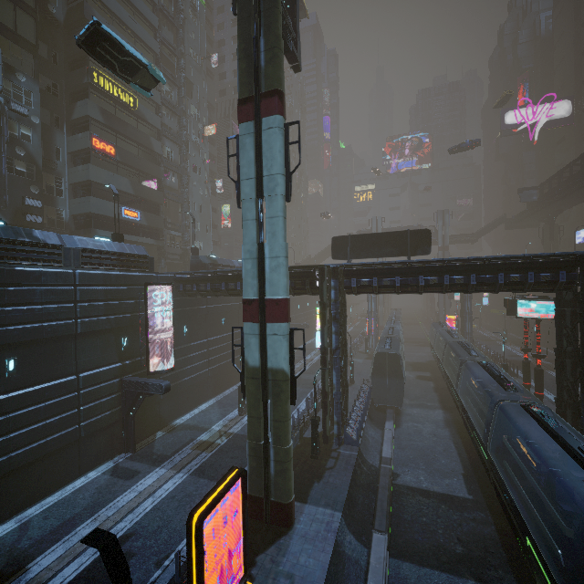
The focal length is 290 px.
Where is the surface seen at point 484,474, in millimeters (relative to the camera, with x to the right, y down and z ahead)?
(11845, 11229, 17922)

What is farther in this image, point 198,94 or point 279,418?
point 198,94

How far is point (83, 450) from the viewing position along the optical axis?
673 inches

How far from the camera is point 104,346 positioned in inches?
725

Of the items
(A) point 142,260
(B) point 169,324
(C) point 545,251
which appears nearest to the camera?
(A) point 142,260

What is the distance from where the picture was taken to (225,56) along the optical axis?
174ft

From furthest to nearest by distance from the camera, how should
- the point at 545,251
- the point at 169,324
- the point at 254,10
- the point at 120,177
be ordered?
the point at 545,251 > the point at 120,177 > the point at 169,324 > the point at 254,10

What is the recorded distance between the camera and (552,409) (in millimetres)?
24469

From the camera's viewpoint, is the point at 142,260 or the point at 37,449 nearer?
the point at 37,449

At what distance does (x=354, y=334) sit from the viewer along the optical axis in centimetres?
6519

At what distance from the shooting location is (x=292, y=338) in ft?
42.3

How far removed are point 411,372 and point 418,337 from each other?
97.0 ft

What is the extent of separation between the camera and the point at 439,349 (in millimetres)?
37906

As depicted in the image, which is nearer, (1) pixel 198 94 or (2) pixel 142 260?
(2) pixel 142 260

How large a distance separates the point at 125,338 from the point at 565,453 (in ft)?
77.8

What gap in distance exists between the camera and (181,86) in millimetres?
41094

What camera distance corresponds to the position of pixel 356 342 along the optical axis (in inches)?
2060

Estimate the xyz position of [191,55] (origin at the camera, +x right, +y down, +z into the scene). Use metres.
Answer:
(-15.78, -37.05, 45.69)

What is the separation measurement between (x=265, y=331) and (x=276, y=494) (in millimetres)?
7237

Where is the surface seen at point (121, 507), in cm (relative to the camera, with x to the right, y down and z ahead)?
(-842, 1068, 1445)

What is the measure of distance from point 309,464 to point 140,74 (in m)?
24.5

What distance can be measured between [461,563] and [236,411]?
17882mm

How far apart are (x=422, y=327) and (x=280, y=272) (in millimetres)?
73652
